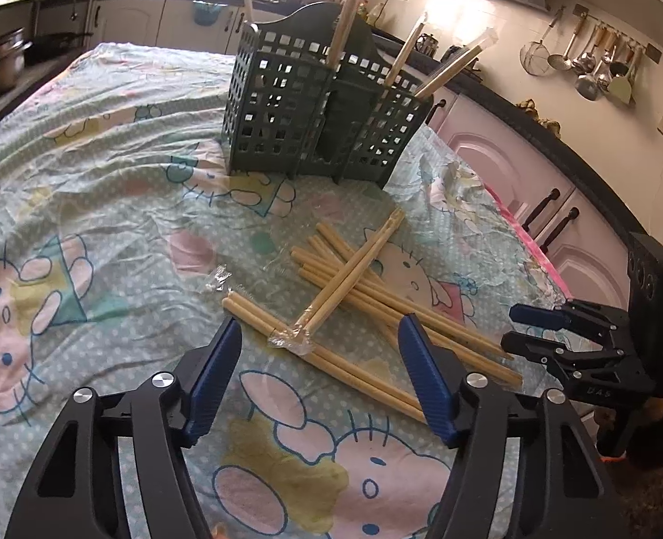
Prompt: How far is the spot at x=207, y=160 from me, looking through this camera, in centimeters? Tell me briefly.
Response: The spot at x=207, y=160 sits 22.3 centimeters from the camera.

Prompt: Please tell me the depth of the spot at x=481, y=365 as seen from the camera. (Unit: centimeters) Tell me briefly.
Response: The z-distance from the camera to the spot at x=481, y=365 is 18.2 centimeters.

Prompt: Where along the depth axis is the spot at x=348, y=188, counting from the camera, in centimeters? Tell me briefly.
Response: Measured from the camera, the spot at x=348, y=188 is 27.5 centimeters away.

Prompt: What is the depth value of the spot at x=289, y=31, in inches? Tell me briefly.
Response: Measured from the camera, the spot at x=289, y=31 is 7.8 inches away.

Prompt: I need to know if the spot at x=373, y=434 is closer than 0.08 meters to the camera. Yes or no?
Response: No

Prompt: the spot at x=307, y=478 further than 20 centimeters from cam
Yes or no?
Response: No

